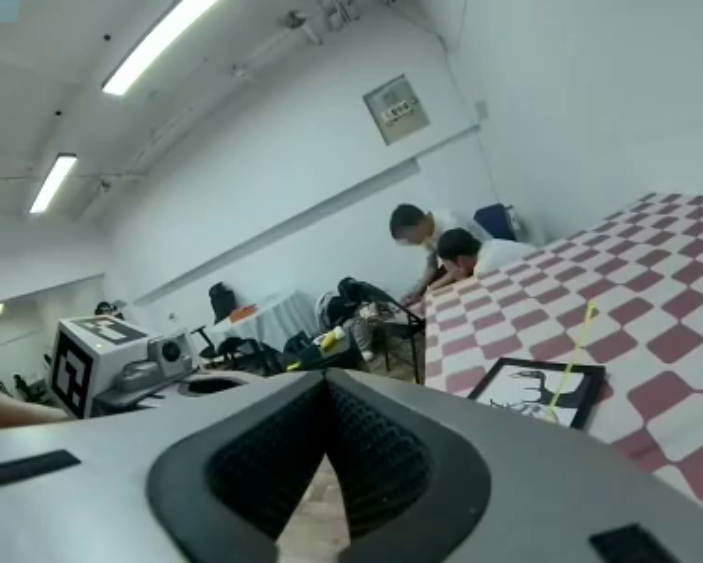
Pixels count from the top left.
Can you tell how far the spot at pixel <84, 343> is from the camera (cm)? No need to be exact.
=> 15 centimetres
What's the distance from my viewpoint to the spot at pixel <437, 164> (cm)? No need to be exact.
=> 251 centimetres
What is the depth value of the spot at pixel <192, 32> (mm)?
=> 1683 millimetres
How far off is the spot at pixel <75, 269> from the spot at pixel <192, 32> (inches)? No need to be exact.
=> 154 inches
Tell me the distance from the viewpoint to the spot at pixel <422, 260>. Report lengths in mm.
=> 2874 millimetres
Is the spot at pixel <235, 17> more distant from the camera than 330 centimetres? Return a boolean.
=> False
